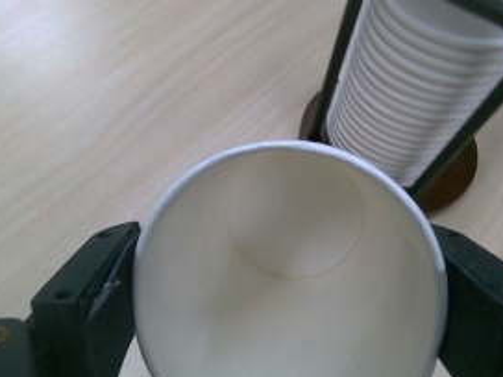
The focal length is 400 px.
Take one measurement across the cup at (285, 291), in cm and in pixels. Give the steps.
Actual size ≈ 6.4 cm
Edge pixels: (134, 291), (444, 291)
Size in pixels = 444 − 134 = 310 px
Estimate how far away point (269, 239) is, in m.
0.13
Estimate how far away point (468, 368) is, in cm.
7.4
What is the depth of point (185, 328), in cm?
9.6
